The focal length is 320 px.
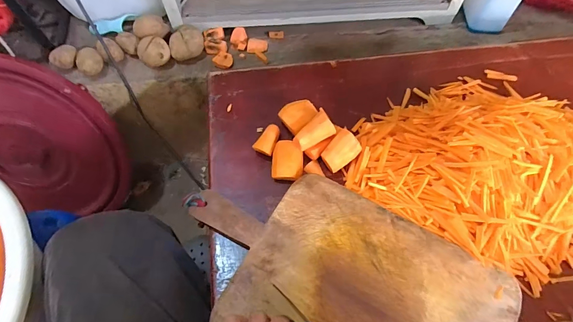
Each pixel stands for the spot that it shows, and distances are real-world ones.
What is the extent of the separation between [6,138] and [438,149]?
918 mm

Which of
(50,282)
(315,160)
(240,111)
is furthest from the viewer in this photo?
(240,111)

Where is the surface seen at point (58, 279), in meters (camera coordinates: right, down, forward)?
(-0.224, 0.116, 0.319)

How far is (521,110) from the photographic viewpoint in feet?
1.369

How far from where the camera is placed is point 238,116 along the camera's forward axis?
535mm

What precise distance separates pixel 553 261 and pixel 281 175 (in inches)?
14.18

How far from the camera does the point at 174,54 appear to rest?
2.166 feet

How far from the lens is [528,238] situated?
0.392 m

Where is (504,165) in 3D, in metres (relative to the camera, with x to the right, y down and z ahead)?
(0.255, 0.005, 0.381)

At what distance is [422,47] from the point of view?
75.8cm

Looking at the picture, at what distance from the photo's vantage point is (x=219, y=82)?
54.7 cm

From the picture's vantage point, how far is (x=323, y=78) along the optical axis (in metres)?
0.571

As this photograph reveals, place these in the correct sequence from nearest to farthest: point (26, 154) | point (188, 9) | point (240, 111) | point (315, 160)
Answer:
point (315, 160) → point (240, 111) → point (188, 9) → point (26, 154)

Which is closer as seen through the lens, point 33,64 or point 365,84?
point 365,84

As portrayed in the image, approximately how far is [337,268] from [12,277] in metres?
0.346

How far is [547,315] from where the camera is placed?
385mm

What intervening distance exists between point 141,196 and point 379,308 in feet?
2.426

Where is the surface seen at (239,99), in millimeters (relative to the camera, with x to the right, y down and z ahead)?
(-78, -104, 545)

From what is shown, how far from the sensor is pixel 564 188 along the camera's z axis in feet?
1.275

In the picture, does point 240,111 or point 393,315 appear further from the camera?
point 240,111

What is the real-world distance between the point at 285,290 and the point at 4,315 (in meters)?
0.278

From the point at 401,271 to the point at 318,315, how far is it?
11.0cm

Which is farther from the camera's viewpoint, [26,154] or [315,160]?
[26,154]
